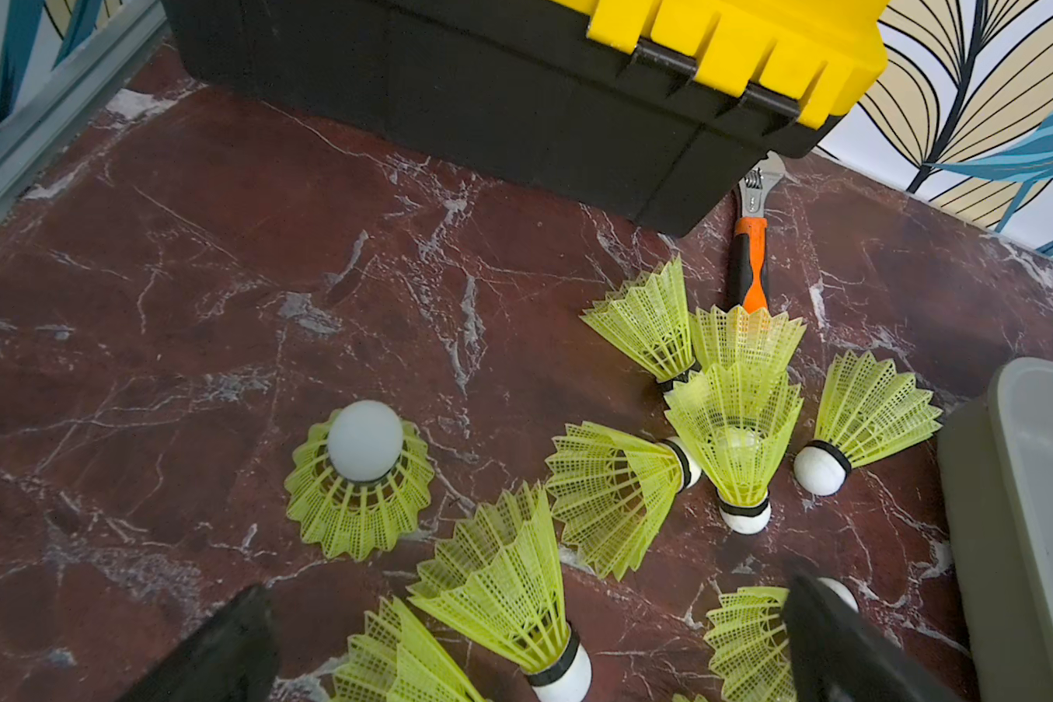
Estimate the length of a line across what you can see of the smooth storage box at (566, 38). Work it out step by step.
Real size ≈ 35.0 cm
Opposite edges: (176, 38), (880, 38)
Size in the image = 880 - 176 = 704 px
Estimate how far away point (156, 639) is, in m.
0.20
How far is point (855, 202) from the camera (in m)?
0.46
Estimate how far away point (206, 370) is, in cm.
24.1
